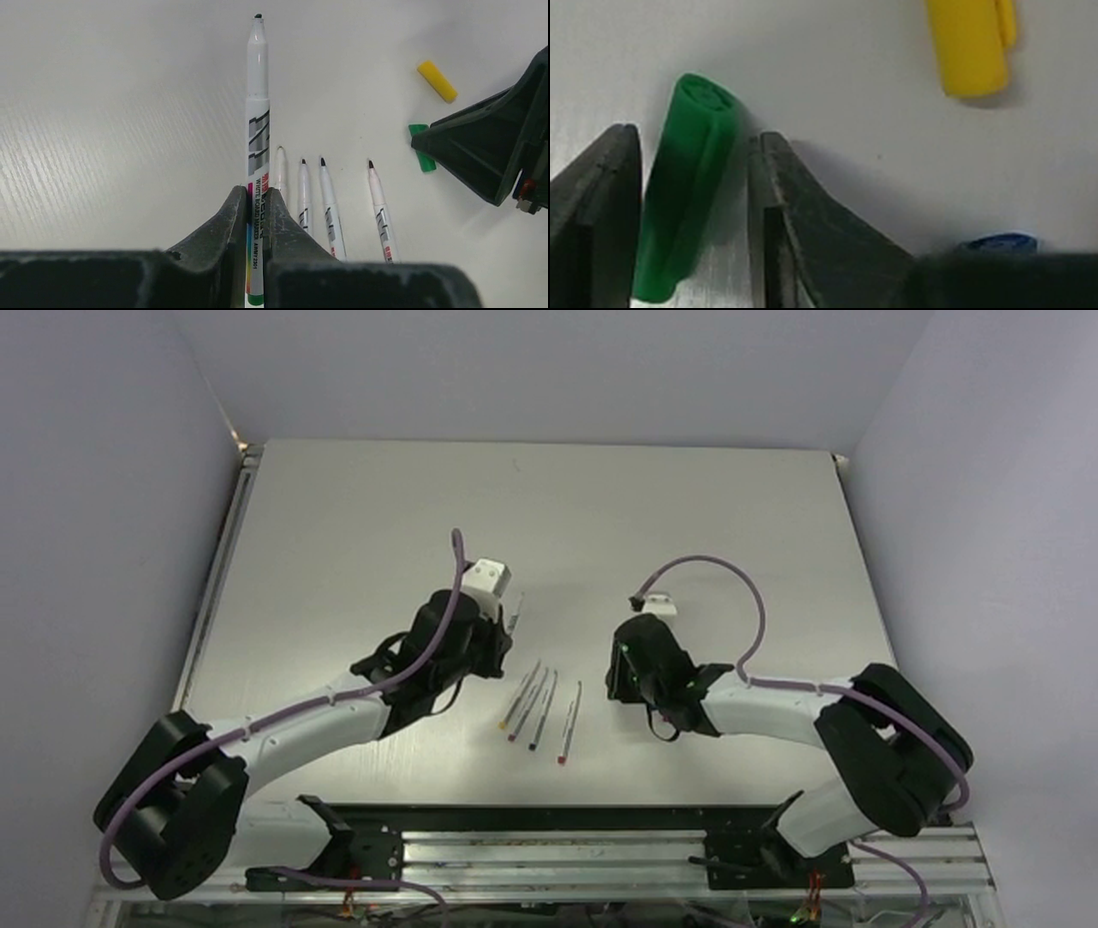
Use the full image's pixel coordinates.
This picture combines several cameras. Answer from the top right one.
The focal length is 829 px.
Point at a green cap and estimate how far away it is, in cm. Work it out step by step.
Pixel: (685, 178)
Endpoints: (649, 301), (716, 85)
Size in pixels = √((716 − 649)² + (301 − 85)²) = 226 px
True size ≈ 4.2 cm
Distance from the camera = focal length × true size ÷ size in pixels = 829 × 4.2 ÷ 226 = 15.4 cm
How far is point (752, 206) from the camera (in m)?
0.134
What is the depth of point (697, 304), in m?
0.159
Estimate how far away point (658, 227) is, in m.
0.151
